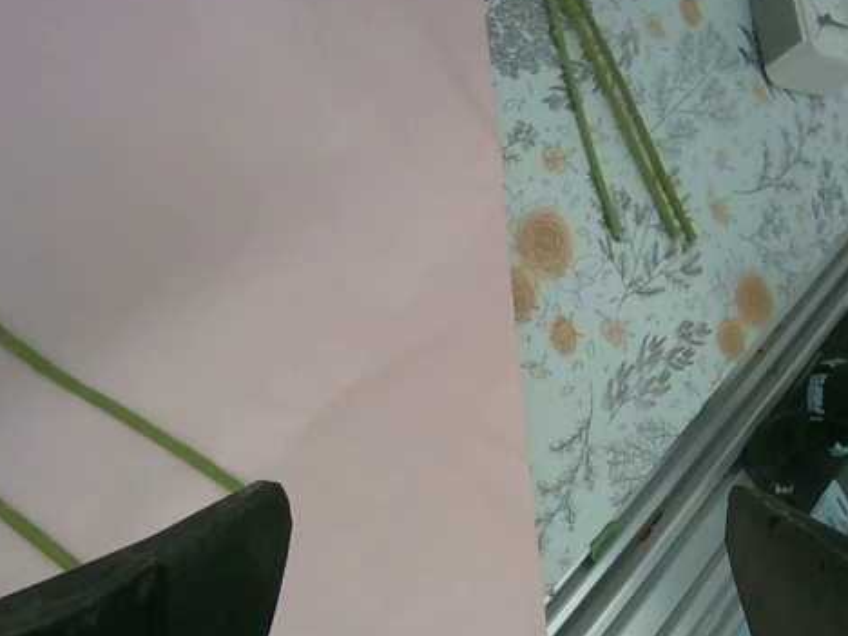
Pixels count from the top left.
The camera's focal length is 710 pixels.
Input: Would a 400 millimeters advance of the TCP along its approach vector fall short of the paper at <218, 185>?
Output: no
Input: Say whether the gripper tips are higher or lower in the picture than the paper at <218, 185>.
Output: lower
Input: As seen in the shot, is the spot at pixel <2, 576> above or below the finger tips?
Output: below
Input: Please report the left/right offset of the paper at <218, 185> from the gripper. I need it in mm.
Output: left 130 millimeters
